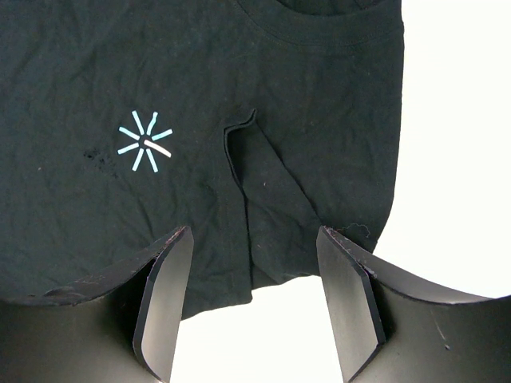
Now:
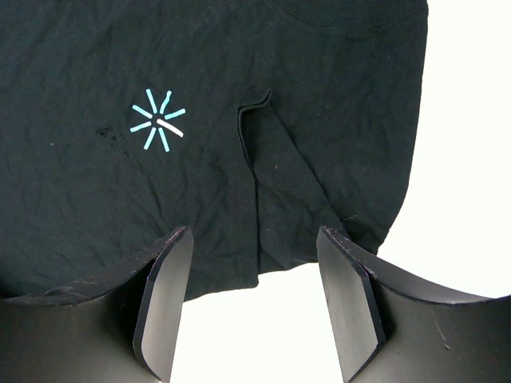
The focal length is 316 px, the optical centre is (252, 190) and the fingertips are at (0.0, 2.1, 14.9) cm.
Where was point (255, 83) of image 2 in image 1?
[240, 102]
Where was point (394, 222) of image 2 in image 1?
[381, 233]
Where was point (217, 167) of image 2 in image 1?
[206, 187]
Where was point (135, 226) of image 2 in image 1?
[126, 247]
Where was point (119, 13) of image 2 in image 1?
[102, 37]
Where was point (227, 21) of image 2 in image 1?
[209, 42]
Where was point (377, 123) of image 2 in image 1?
[360, 137]
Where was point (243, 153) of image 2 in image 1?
[231, 172]
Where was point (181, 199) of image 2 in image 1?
[172, 219]
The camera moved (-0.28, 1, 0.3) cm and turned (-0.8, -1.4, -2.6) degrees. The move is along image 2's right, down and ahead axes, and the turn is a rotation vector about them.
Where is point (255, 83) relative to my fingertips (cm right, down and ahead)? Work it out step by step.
Same point in image 1: (240, 102)
Lens distortion: small
With the camera's turn undone = (240, 102) rotated by (0.8, 1.4, 2.6) degrees = (252, 97)
Disparity in y = 97 - 83 = 14 px
Pixels from centre = 97 - 190 = -93 px
Depth = (focal length × move down - pixels from centre × move ahead) / disparity = (316 × 1 - (-93) × 0.3) / 14 = (316 - (-27.9)) / 14 = 343.9 / 14 = 24.6 cm
Right of the camera = (x - centre x) × depth / focal length = (255 - 252) × 24.6 / 316 = 0.2 cm
Down from the camera = (y - centre y) × depth / focal length = (83 - 190) × 24.6 / 316 = -8.3 cm
Offset = (right, down, depth) - fingertips = (0.2, -8.3, 24.6) - (0.0, 2.1, 14.9) = (0.2, -10.4, 9.7) cm
Between the fingers? no
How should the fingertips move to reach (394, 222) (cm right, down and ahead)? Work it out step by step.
Same point in image 1: (381, 233)
Lens distortion: small
With the camera's turn undone = (381, 233) rotated by (0.8, 1.4, 2.6) degrees = (388, 235)
Disparity in y = 235 - 222 = 13 px
Pixels from centre = 235 - 190 = 45 px
Depth = (focal length × move down - pixels from centre × move ahead) / disparity = (316 × 1 - 45 × 0.3) / 13 = (316 - 13.5) / 13 = 302.5 / 13 = 23.3 cm
Right of the camera = (x - centre x) × depth / focal length = (394 - 252) × 23.3 / 316 = 10.5 cm
Down from the camera = (y - centre y) × depth / focal length = (222 - 190) × 23.3 / 316 = 2.4 cm
Offset = (right, down, depth) - fingertips = (10.5, 2.4, 23.3) - (0.0, 2.1, 14.9) = (10.5, 0.3, 8.4) cm
Between the fingers? no
